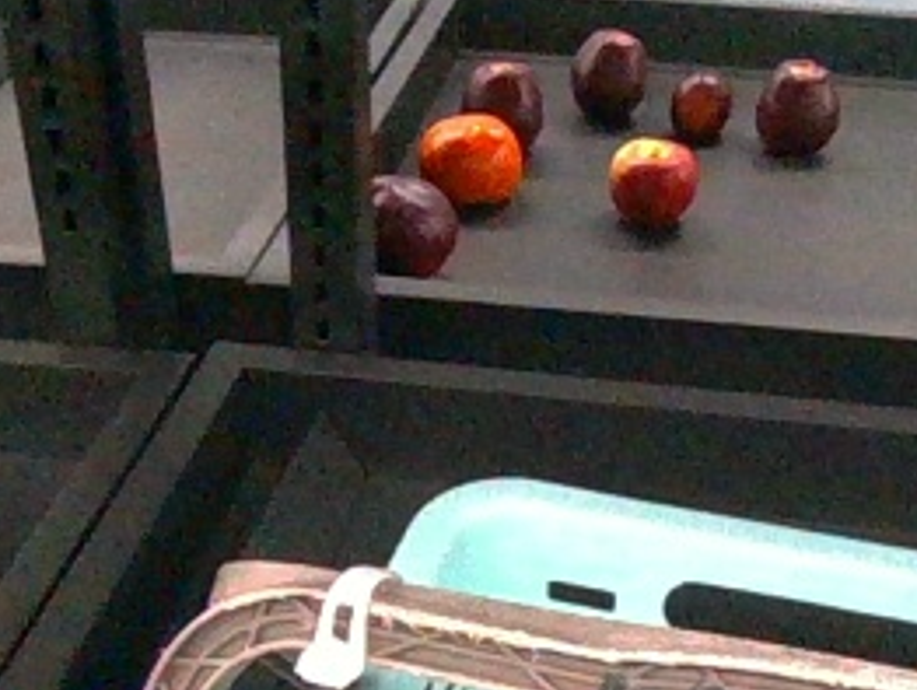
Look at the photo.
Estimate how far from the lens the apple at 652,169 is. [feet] 4.0 ft
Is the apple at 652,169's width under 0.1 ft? no
